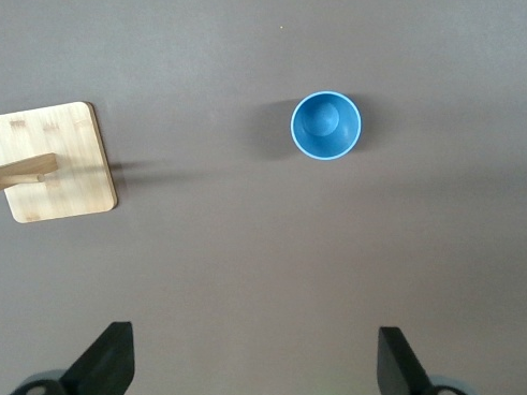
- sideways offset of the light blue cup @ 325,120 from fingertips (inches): right 2.7
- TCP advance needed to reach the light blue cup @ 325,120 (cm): 42.1
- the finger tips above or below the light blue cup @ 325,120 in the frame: below
